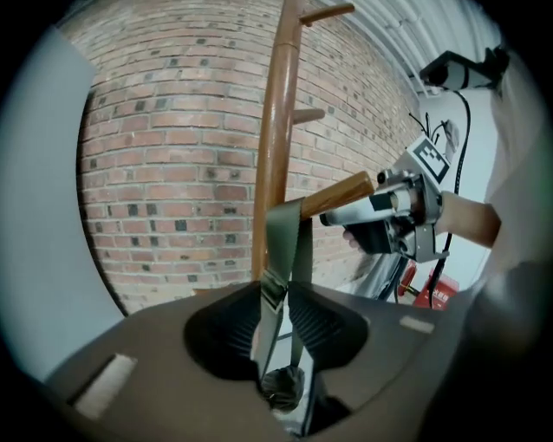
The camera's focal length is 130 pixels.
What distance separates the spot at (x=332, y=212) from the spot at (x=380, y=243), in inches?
3.9in

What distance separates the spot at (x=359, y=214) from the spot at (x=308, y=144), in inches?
17.9in

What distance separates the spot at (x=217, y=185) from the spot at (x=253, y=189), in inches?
4.9in

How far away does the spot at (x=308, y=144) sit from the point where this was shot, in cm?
47.2cm

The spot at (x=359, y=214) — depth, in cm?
13.2cm

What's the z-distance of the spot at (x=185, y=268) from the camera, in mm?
441mm

